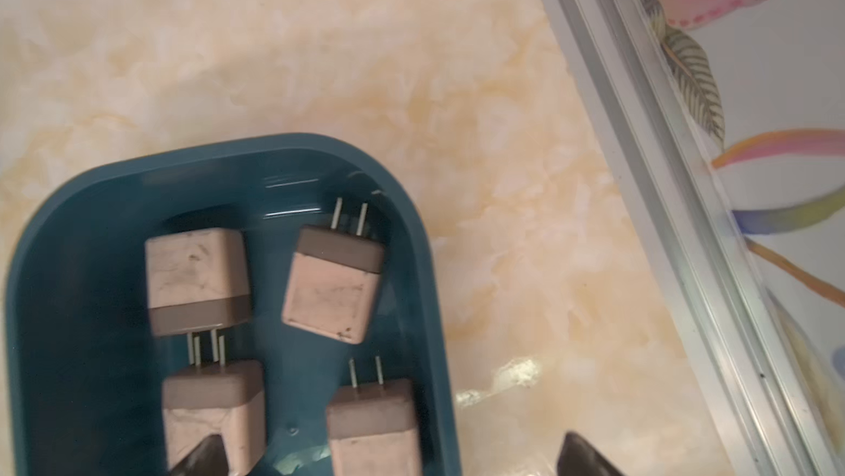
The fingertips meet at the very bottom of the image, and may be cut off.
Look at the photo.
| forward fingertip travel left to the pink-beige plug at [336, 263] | 90 millimetres |
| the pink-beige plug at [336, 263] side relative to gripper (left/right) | left |
